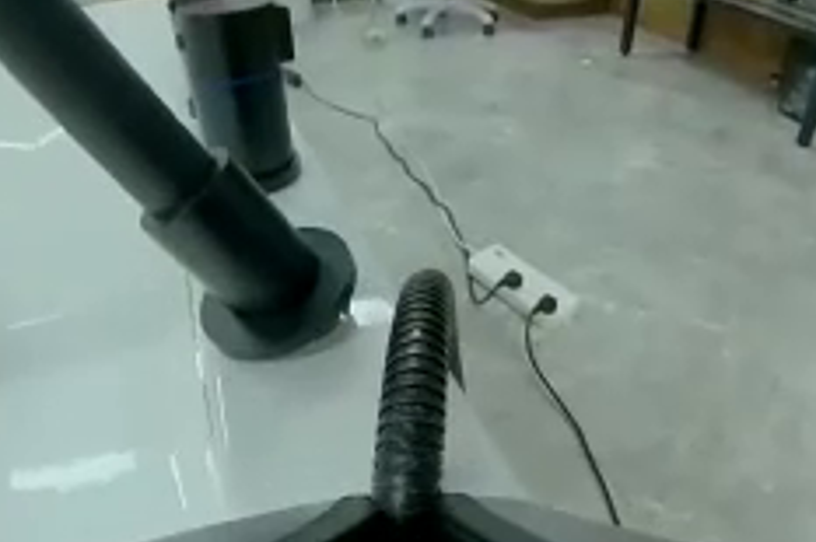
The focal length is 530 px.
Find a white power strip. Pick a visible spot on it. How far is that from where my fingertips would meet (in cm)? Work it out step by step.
Where the fingertips would meet: pixel (435, 479), depth ≈ 11.0 cm
White power strip: pixel (488, 264), depth ≈ 105.4 cm
Forward = object depth − fingertip depth = 105.4 − 11.0 = 94.4 cm
Right of the fingertips ≈ 17.2 cm
Down from the fingertips ≈ 0.1 cm
Total distance = √(forward² + right² + down²) = √(94.4² + 17.2² + 0.1²) = 96.0 cm
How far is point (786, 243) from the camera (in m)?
1.136
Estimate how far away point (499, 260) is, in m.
1.061
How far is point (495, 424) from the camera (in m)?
0.788
